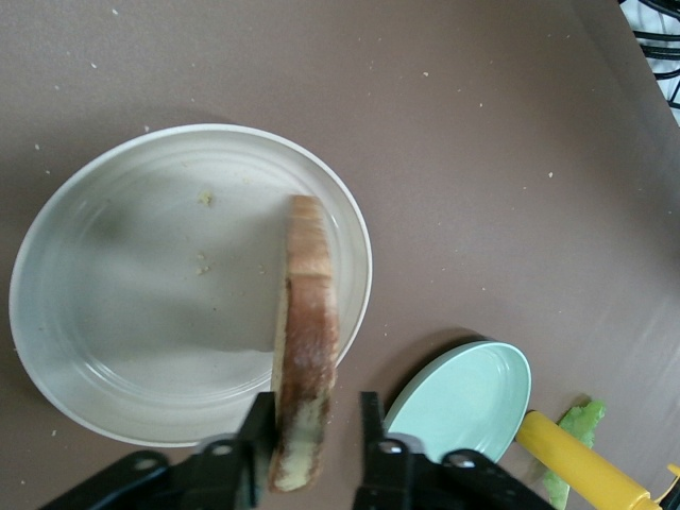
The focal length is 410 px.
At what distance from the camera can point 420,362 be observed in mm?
392

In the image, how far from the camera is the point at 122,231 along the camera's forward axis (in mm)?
220

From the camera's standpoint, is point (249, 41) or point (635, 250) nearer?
point (249, 41)

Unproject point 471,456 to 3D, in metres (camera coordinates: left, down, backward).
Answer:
(-0.034, 0.052, -0.108)

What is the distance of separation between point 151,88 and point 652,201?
571 millimetres

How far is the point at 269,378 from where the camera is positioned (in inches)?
11.74

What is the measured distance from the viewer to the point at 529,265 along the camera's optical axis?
0.427 metres

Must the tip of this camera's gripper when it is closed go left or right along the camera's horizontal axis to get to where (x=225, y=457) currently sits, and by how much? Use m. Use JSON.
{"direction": "left", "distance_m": 0.022}

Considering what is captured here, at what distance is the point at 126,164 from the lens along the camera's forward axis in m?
0.203

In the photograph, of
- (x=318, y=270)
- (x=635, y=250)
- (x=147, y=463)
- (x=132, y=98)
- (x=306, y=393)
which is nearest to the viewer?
(x=147, y=463)

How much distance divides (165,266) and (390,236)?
165mm

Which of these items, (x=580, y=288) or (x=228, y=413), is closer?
(x=228, y=413)

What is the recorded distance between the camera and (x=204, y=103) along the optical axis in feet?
0.746

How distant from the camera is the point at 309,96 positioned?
255 millimetres

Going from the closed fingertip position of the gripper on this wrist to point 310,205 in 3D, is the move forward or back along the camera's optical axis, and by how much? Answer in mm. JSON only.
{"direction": "forward", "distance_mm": 67}

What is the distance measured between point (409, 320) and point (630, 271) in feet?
1.215

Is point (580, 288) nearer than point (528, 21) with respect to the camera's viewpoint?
No

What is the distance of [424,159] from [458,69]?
6.9cm

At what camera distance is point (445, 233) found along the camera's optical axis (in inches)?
13.84

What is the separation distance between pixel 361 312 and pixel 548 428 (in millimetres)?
360

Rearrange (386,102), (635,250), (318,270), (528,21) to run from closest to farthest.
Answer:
(318,270), (386,102), (528,21), (635,250)

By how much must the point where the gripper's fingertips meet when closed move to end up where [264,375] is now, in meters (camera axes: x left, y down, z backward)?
(0.047, 0.022, -0.133)

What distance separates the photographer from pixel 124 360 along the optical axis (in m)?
0.244

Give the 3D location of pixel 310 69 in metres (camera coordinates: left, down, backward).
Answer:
(0.020, -0.116, -0.250)

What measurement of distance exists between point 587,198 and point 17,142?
0.482 m

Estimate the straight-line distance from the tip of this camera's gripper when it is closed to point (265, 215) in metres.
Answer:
0.138

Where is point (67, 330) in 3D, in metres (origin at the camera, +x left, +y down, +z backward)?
(0.147, 0.038, -0.217)
